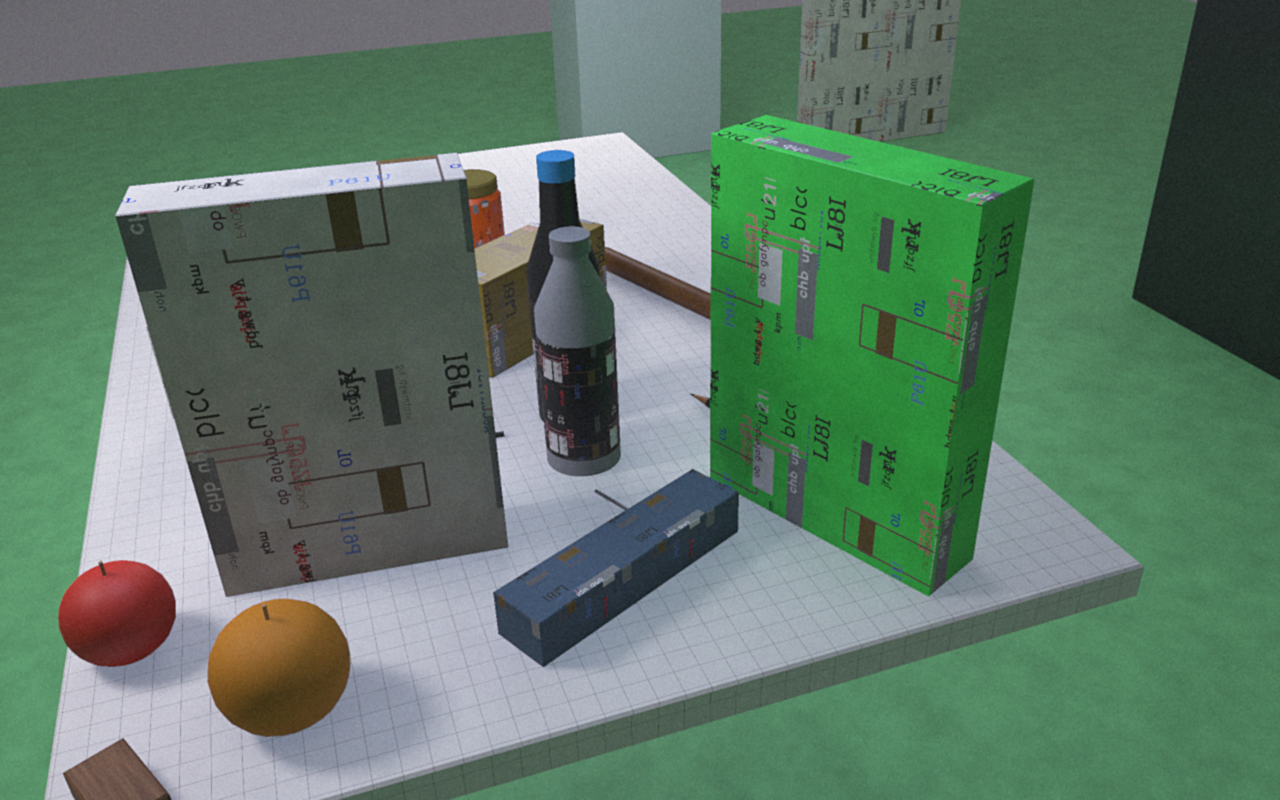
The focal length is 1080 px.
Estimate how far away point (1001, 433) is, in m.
2.036
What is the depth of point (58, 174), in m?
3.553
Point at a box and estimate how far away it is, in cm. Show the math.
Location: (323, 364)
Edges: (166, 392), (486, 356)
Size in pixels = sqrt((486 - 166)**2 + (392 - 356)**2) = 322 px
Real size ~ 19.7 cm
Distance from the camera = focal length * real size / size in pixels = 1080 * 19.7 / 322 = 66.1 cm
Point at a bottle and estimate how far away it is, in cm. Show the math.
Location: (577, 360)
Edges: (567, 227), (587, 475)
Size in pixels = sqrt((587 - 567)**2 + (475 - 227)**2) = 249 px
Real size ~ 19.9 cm
Distance from the camera = focal length * real size / size in pixels = 1080 * 19.9 / 249 = 86.3 cm
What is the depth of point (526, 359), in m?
1.039
